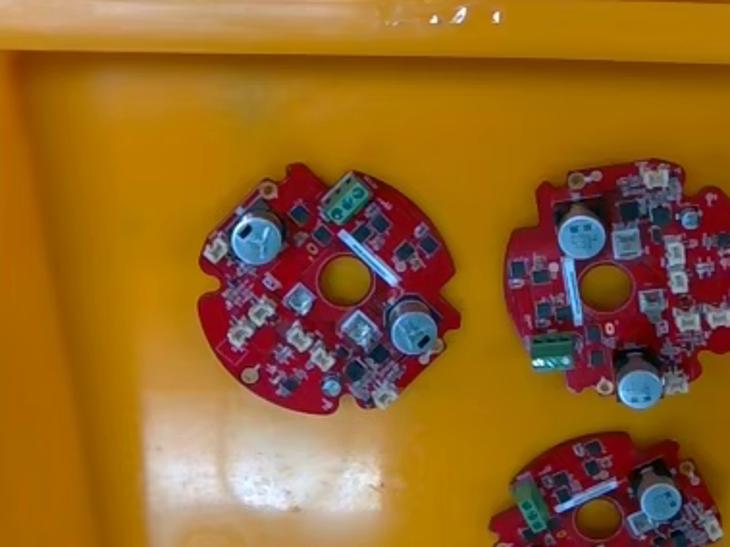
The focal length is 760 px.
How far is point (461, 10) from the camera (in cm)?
18.9
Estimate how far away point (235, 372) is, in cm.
27.8
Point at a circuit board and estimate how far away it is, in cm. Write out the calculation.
Location: (268, 314)
Endpoints: (238, 204), (413, 378)
Size in pixels = √((413 − 238)² + (378 − 204)²) = 247 px
True size ≈ 9.1 cm
Depth = focal length × true size ÷ size in pixels = 760 × 9.1 ÷ 247 = 28.0 cm
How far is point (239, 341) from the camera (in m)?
0.270
